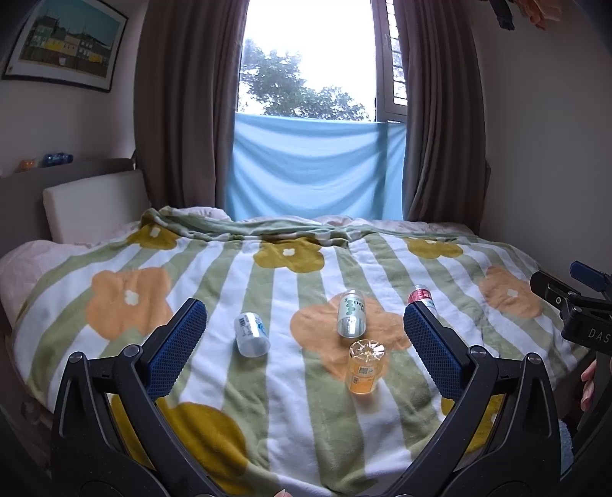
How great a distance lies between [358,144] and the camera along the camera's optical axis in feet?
4.262

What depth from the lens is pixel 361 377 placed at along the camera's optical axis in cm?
31.5

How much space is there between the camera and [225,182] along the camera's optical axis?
4.004ft

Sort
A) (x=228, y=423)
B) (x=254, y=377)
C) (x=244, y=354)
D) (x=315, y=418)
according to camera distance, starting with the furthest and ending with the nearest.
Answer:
1. (x=244, y=354)
2. (x=254, y=377)
3. (x=315, y=418)
4. (x=228, y=423)

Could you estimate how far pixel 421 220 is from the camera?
50.29 inches

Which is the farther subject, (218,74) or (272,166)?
(272,166)

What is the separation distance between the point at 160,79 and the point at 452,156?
1.724 m

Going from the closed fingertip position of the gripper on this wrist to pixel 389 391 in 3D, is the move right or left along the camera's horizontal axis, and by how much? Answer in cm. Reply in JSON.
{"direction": "right", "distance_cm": 14.1}

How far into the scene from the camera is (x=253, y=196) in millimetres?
1351

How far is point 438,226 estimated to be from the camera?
46.11 inches

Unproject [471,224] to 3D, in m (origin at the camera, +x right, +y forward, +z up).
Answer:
(1.077, 1.263, 0.066)

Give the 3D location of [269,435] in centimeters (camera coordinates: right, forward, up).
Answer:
(-5.2, 24.5, -29.0)

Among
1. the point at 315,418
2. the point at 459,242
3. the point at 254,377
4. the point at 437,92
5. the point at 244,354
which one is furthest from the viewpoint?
the point at 437,92

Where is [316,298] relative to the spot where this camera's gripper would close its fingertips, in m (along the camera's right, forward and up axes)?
(0.028, 0.468, -0.131)

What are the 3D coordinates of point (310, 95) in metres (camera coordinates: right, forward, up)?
(0.027, 1.228, 0.821)

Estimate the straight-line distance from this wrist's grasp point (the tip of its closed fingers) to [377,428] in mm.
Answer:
298

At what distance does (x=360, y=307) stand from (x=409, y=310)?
40.3cm

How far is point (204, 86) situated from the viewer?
92.7 cm

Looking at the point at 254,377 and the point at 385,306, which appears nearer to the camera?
the point at 254,377

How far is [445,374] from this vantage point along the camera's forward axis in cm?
6.3

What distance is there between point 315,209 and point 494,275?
1.020 meters

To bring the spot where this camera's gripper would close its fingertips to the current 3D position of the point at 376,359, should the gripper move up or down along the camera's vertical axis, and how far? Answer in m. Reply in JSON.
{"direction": "down", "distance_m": 0.155}

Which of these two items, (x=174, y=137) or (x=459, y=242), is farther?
(x=174, y=137)

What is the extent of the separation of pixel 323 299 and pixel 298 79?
1241mm

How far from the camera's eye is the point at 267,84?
1182 millimetres

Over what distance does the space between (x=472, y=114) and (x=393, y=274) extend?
122.5 cm

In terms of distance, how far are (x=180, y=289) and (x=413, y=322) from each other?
1.999 feet
